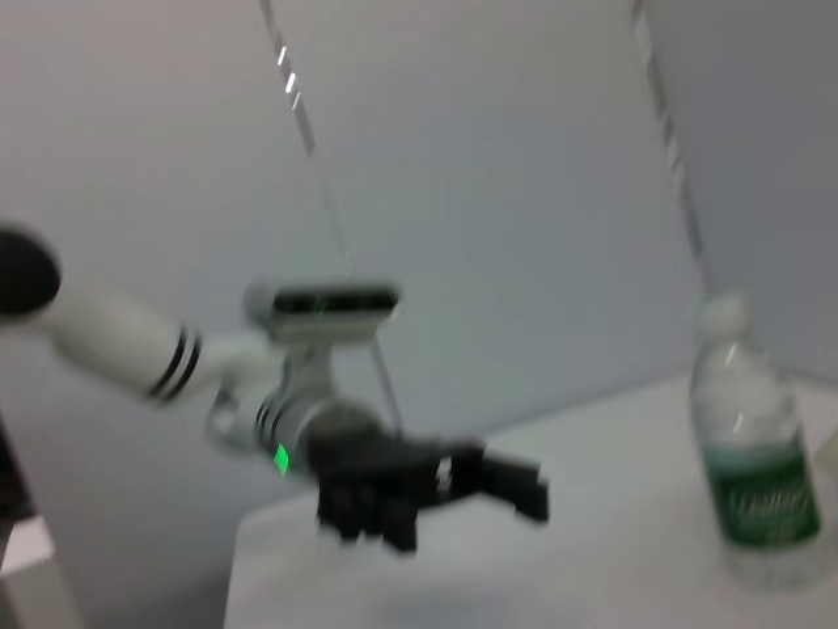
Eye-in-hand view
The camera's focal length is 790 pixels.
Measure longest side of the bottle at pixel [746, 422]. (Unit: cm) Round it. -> 17 centimetres.
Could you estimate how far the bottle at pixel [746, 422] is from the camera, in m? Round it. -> 0.46 metres.
